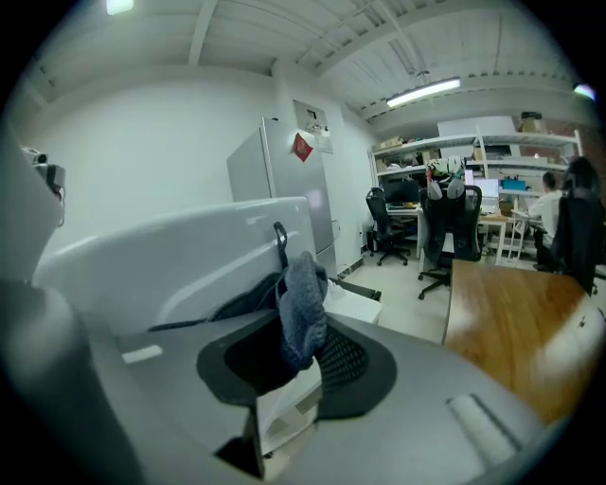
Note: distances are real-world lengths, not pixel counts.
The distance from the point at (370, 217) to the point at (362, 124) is 1.98 meters.
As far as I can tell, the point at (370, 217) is 2.57 meters from the camera.
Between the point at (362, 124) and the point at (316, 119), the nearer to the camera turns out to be the point at (316, 119).
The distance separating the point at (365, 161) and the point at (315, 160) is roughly 2.06 meters.
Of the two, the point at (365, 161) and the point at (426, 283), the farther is the point at (365, 161).
